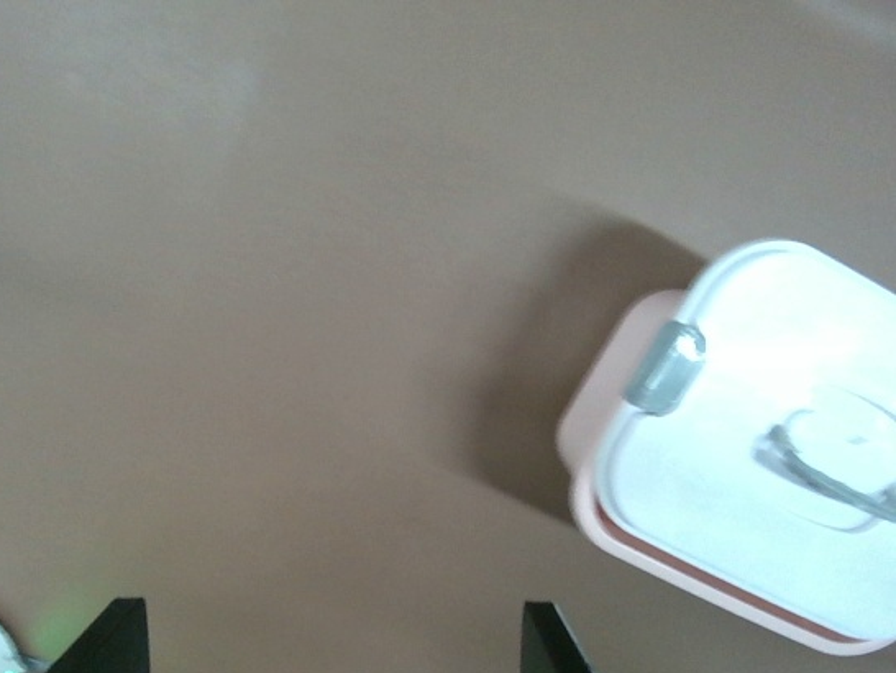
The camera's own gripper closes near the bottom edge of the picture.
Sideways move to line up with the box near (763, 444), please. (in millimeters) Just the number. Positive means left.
-293

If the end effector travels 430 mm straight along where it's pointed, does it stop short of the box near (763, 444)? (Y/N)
N

